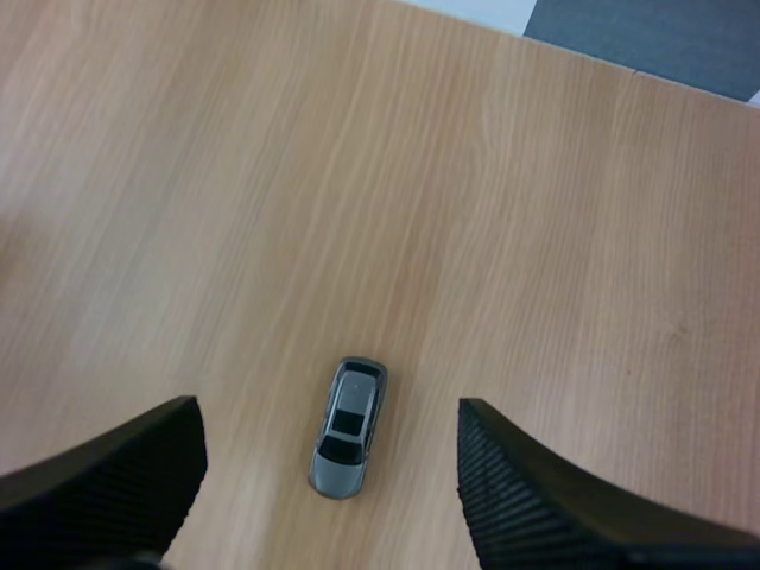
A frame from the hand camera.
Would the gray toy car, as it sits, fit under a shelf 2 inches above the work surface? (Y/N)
Y
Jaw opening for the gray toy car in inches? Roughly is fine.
1 inch
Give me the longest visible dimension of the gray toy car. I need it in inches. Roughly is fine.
3 inches
